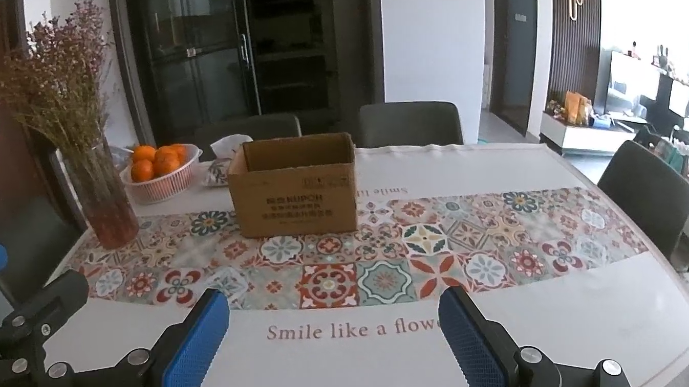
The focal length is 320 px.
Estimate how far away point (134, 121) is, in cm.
169.1
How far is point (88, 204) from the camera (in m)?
0.551
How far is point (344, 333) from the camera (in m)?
0.427
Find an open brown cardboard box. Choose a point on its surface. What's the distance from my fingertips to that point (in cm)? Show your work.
Where the fingertips would meet: pixel (334, 292), depth: about 12.9 cm
Open brown cardboard box: pixel (294, 190), depth: about 55.9 cm
Forward = object depth - fingertip depth = 55.9 - 12.9 = 43.0 cm
Right of the fingertips: about -6.8 cm
Down from the fingertips: about -6.3 cm
Straight-line distance = sqrt(forward^2 + right^2 + down^2) = sqrt(43.0^2 + (-6.8)^2 + (-6.3)^2) = 44.0 cm
